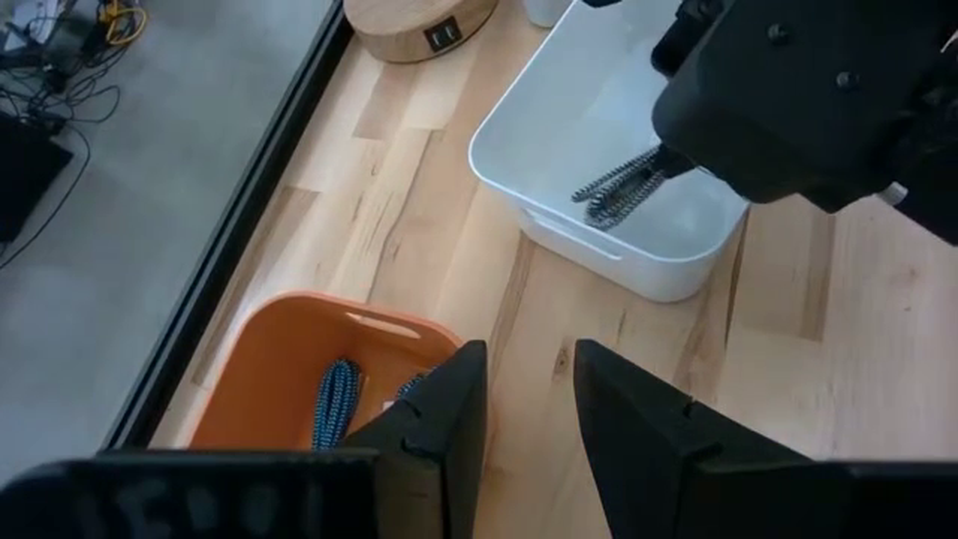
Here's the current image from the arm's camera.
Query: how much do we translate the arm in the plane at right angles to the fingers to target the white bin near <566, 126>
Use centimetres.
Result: 4.5 right, 3.7 up
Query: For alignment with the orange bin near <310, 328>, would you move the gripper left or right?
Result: left
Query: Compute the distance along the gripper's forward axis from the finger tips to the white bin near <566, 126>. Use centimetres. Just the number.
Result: 24.2
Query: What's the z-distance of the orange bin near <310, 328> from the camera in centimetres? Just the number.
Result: 28.9
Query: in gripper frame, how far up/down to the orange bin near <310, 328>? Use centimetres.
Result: 7.4 down
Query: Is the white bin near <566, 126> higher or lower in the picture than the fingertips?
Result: higher
